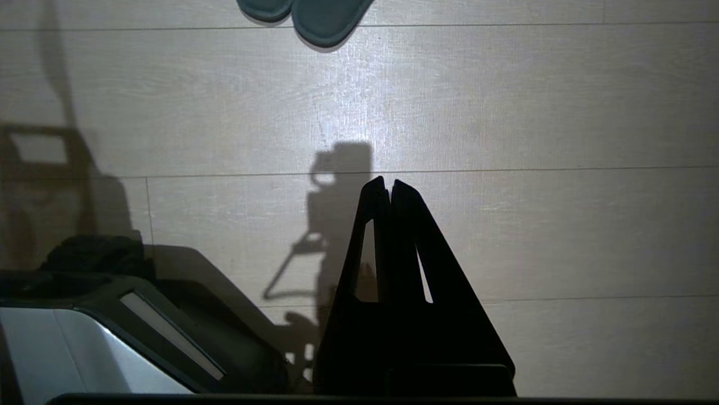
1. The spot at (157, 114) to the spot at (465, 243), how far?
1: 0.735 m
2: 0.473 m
2
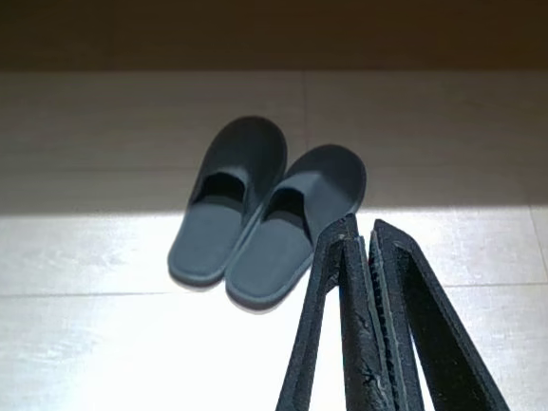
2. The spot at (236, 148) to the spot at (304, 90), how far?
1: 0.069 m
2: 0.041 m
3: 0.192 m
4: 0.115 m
3
